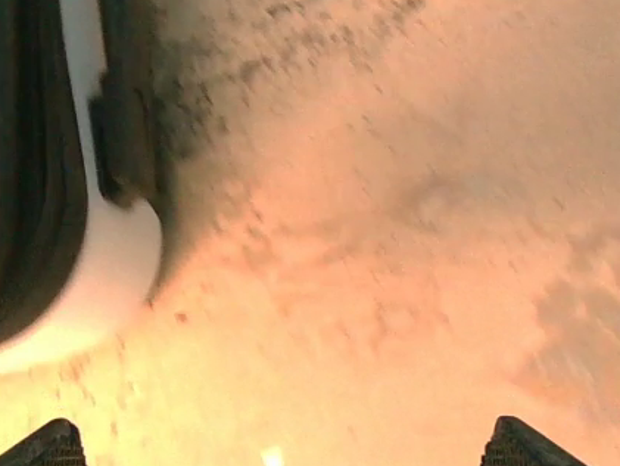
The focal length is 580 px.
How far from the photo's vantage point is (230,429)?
25.1 cm

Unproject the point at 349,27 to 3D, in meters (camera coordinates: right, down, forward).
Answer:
(0.019, -0.100, 0.286)

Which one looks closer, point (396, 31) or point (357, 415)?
point (357, 415)

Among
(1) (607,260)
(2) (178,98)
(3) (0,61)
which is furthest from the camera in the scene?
(2) (178,98)

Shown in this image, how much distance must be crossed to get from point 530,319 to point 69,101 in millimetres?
193

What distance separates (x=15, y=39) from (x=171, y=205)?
115mm

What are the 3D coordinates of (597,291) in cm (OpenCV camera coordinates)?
(10.9, 2.2, 22.6)

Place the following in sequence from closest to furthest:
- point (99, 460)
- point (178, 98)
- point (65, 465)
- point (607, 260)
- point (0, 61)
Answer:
point (65, 465) → point (0, 61) → point (607, 260) → point (99, 460) → point (178, 98)

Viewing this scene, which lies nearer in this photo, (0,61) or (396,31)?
(0,61)

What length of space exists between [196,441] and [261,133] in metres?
0.148

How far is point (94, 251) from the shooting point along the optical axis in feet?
0.668

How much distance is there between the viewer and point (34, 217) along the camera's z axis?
183 millimetres

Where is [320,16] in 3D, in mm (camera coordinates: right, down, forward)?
(5, -108, 292)

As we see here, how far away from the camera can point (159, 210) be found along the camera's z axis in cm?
28.9

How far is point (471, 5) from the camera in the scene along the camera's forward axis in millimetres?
271

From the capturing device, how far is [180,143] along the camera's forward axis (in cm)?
29.7

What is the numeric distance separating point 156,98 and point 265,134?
0.070 m

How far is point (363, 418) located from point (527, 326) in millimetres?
75

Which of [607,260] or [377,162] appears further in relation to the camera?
[377,162]

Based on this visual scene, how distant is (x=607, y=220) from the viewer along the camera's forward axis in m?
0.232

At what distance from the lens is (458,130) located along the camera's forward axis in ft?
0.845

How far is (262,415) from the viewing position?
249 millimetres

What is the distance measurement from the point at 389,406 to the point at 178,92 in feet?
0.625
